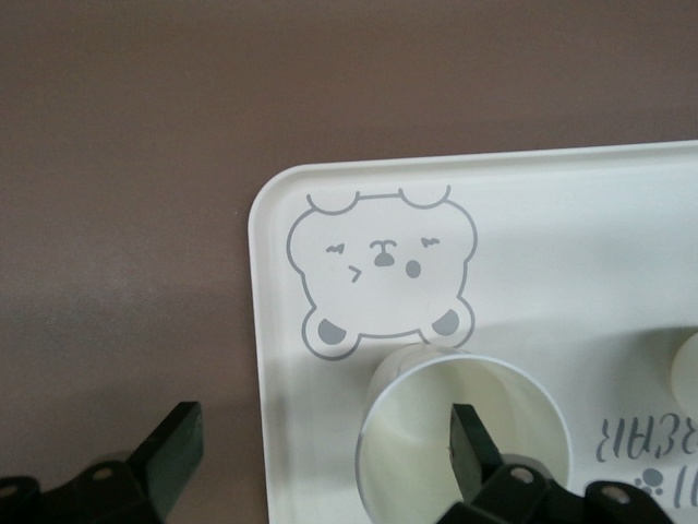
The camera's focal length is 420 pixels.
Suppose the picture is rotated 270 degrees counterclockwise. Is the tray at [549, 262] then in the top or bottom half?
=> Bottom.
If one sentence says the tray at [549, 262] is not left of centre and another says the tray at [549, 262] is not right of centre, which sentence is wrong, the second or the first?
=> The second.
